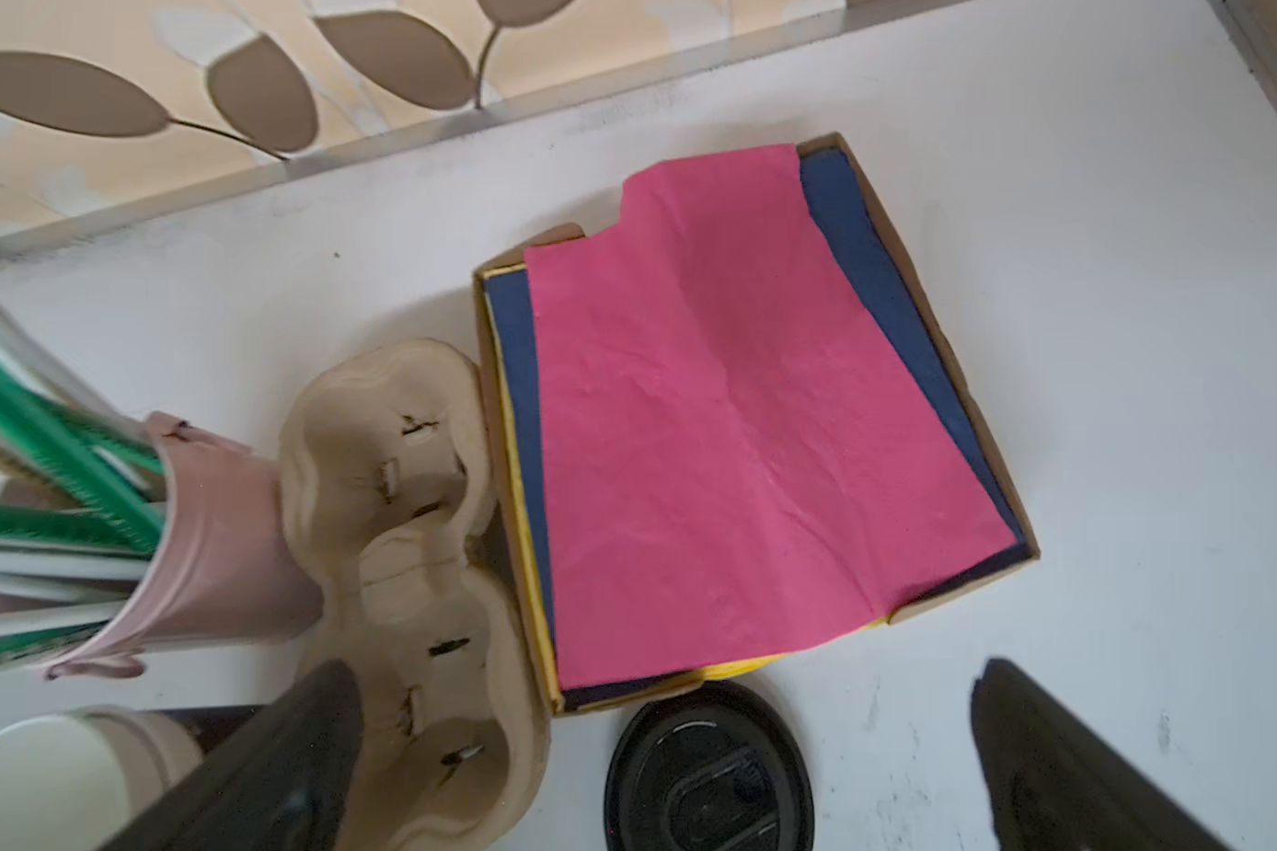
How wide must the gripper open to fit around the bright pink paper napkin? [centimetres]
17.5
How far from the camera would you say the loose black lid is? [centimetres]
25.8
